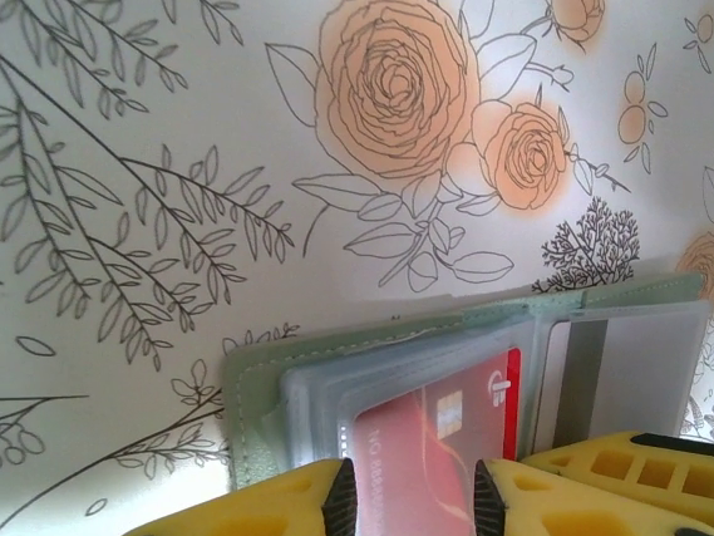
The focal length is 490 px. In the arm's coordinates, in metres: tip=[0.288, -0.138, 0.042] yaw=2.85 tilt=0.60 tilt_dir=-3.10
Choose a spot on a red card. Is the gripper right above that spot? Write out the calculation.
Red card: pixel (417, 446)
Spot straight below the gripper: (379, 447)
Offset right in the image ≈ 0.010 m
Offset up in the image ≈ -0.003 m
Image right, in the arm's axes = (cos(yaw), sin(yaw)) = (cos(2.85), sin(2.85)) = (-0.958, 0.287)
Image up, in the arm's axes = (-sin(yaw), cos(yaw)) = (-0.287, -0.958)
Move = offset right × image right + offset up × image up = 0.010 × (-0.958, 0.287) + (-0.003) × (-0.287, -0.958) = (-0.009, 0.006) m
Goal = tip + move = (0.288, -0.138) + (-0.009, 0.006) = (0.279, -0.132) m
Distance to move = √((-0.009)² + 0.006²) = 0.011 m
Lined up (within 0.02 m)? 0.011 < 0.02, so yes
